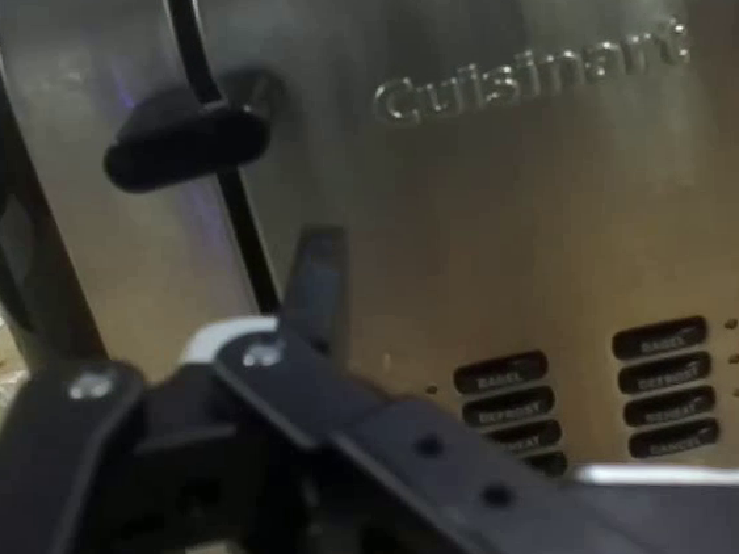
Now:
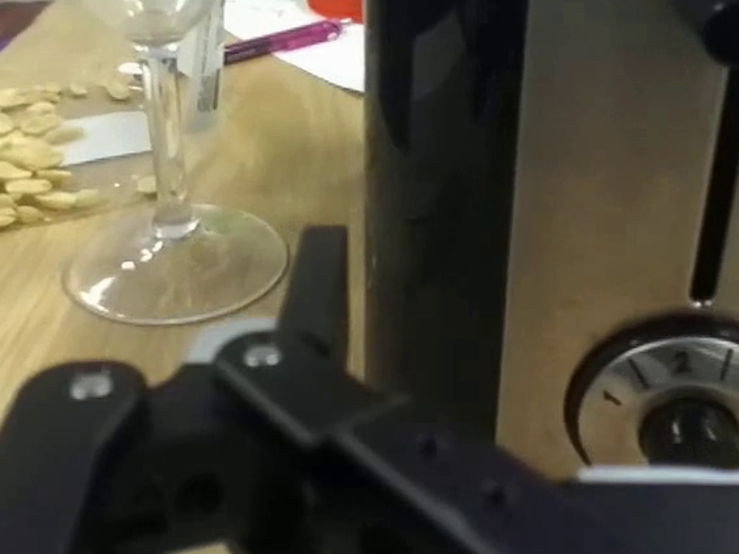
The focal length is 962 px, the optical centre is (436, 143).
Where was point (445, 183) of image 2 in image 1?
[49, 324]
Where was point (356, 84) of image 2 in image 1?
hidden
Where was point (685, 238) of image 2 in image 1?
hidden
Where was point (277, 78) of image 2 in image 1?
hidden
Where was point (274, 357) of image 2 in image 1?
on the gripper
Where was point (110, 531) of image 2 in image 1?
on the gripper
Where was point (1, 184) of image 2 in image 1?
out of view
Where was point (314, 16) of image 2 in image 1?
hidden
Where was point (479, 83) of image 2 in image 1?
[34, 237]
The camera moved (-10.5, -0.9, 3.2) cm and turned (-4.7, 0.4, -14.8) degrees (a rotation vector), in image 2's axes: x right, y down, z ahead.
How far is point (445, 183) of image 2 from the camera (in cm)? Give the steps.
In image 1: (49, 324)
Lens distortion: small
Corrected for the turn = (49, 324) rotated by (4.7, -0.4, 14.8) degrees = (21, 140)
Shift in x = 21 − 445 = -424 px
Pixels from centre = 21 − 436 = -415 px
Depth = (focal length × move right − pixels from centre × move ahead) / shift = (962 × (-10.5) − (-415) × 3.2) / (-424) = (-10101 − (-1328)) / (-424) = -8773 / (-424) = 20.7 cm
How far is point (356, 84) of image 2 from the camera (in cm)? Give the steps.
In image 1: hidden, so can't triangulate
Depth ≈ 52.2 cm
